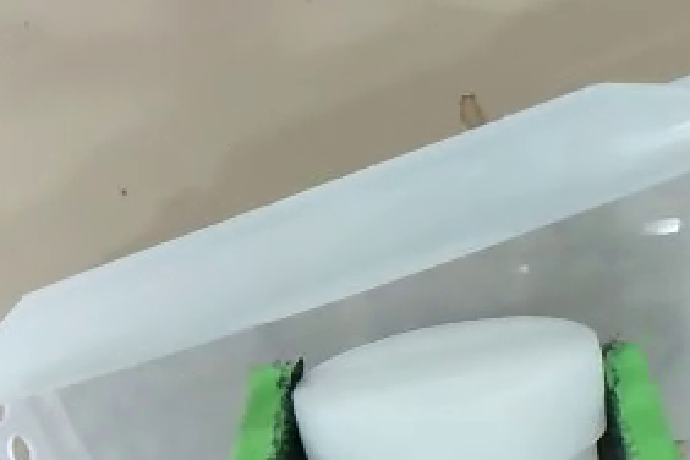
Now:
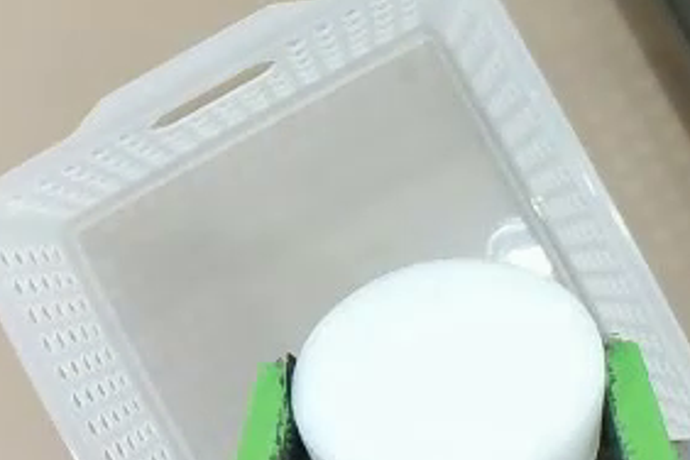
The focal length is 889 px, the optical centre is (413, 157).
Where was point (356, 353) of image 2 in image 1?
moved
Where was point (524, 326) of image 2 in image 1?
moved
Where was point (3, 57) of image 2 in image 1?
out of view
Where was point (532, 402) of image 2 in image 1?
moved
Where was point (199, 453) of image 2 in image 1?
out of view
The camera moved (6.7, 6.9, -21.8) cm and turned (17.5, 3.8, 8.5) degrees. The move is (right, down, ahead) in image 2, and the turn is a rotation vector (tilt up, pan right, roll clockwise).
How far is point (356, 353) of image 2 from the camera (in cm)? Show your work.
In image 1: it moved, so can't triangulate
Estimated depth ≈ 13.9 cm
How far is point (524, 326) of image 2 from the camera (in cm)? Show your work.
In image 1: it moved, so can't triangulate
Estimated depth ≈ 13.9 cm
